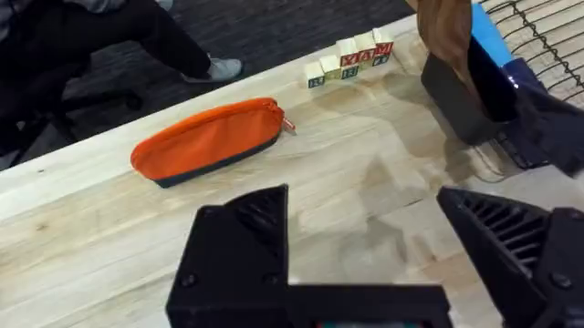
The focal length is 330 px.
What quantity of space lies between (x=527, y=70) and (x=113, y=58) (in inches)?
69.39

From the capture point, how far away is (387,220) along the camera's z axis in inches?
19.93

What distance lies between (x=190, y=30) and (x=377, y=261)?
63.62 inches

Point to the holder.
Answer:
(465, 91)

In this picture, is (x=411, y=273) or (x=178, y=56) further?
(x=178, y=56)

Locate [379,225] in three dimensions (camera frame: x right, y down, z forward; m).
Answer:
(0.136, 0.088, 0.504)

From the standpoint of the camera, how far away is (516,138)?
1.593ft

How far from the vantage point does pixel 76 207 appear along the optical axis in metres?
0.536

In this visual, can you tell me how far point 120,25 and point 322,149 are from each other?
0.903 metres

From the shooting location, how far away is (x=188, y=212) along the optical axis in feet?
1.722

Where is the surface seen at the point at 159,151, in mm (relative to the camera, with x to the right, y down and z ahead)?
(-187, -23, 479)

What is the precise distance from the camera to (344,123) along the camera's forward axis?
1.838ft

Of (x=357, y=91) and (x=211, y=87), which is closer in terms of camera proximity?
(x=357, y=91)

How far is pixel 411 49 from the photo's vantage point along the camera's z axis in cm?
60.0

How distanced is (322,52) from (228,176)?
284 mm

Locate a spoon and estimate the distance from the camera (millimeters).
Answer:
(448,33), 396 millimeters

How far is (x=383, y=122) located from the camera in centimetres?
55.7

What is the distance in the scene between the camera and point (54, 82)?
1093 mm

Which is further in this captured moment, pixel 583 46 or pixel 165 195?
pixel 583 46
